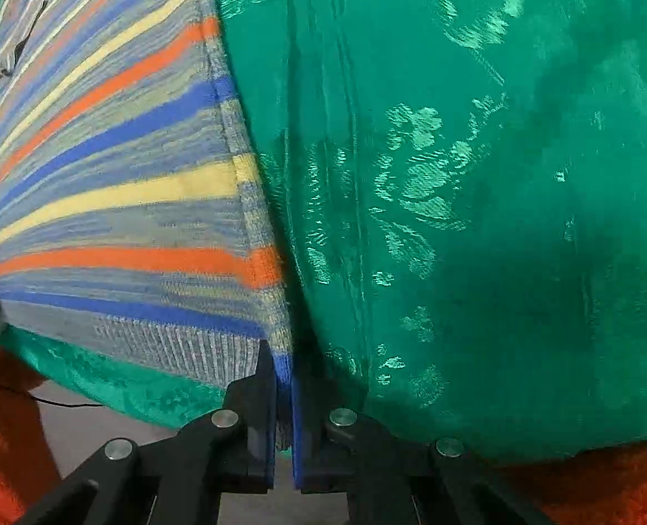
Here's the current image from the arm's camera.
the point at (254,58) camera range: 9.5 centimeters
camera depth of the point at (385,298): 9.1 centimeters
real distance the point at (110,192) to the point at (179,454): 10.9 centimeters
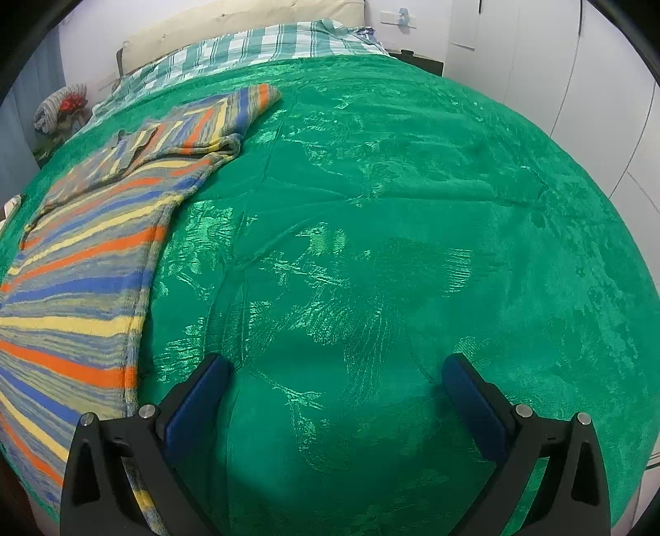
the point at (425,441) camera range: 8.0 centimeters
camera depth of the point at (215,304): 11.1 centimeters
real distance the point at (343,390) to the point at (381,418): 1.9 centimeters
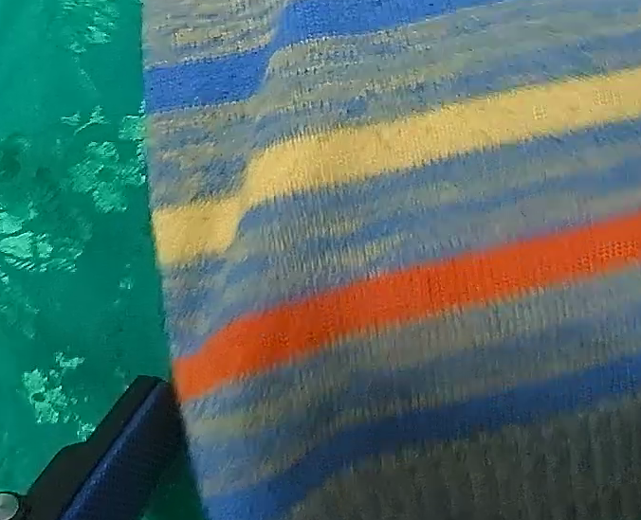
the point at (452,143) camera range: 9.6 centimeters
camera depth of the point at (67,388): 10.8 centimeters
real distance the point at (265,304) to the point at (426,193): 3.3 centimeters
